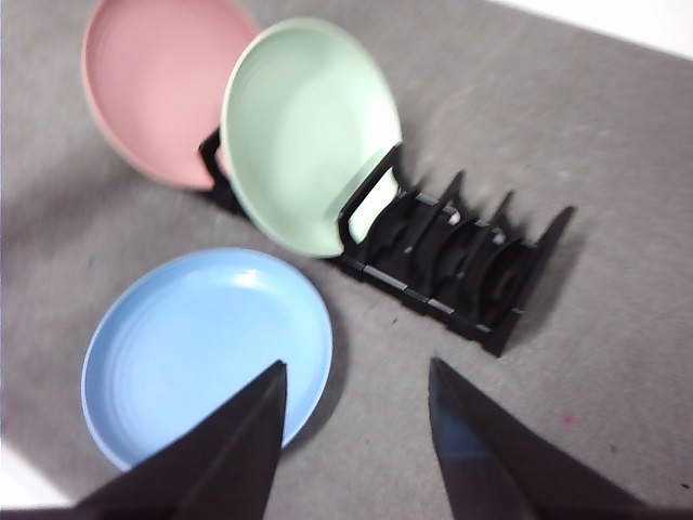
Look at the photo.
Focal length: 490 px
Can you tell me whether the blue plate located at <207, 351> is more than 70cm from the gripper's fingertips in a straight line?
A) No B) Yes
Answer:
A)
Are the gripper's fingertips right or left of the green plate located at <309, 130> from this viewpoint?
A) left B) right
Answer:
B)
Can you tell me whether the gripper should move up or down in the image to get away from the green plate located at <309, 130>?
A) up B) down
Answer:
B)
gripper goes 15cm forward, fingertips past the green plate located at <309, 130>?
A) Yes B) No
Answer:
B)
